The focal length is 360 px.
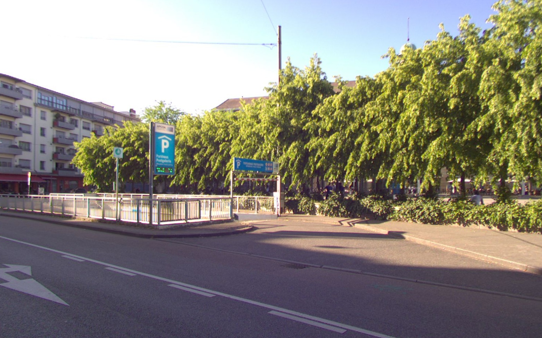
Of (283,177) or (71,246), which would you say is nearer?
(71,246)

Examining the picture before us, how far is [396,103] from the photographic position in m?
15.3

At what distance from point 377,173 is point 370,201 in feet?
4.52

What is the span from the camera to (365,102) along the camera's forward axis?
17.3m

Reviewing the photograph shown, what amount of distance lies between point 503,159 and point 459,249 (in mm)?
4279

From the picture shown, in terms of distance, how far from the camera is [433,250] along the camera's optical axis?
9690 millimetres

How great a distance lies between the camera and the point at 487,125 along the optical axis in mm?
12815

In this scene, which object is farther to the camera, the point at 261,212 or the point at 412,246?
the point at 261,212

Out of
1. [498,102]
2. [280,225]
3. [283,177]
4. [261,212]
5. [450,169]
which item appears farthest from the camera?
[261,212]

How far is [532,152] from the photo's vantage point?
1185cm

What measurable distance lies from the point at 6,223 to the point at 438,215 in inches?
738

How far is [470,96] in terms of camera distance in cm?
1404

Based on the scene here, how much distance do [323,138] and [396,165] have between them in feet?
14.7

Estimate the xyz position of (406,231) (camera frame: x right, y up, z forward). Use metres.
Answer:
(4.54, -2.05, 12.56)

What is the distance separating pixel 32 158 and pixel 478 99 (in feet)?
210

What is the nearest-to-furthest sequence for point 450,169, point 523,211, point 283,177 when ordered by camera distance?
point 523,211 < point 450,169 < point 283,177

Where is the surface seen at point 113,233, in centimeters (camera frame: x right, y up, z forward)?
(-576, -232, 1295)

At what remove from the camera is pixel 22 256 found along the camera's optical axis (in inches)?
311

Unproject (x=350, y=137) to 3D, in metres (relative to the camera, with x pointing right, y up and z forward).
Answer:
(3.68, 1.41, 17.28)

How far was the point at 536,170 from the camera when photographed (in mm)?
11791

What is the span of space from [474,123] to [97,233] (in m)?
13.8

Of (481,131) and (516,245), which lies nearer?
(516,245)

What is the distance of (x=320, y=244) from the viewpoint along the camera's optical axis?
10725 millimetres
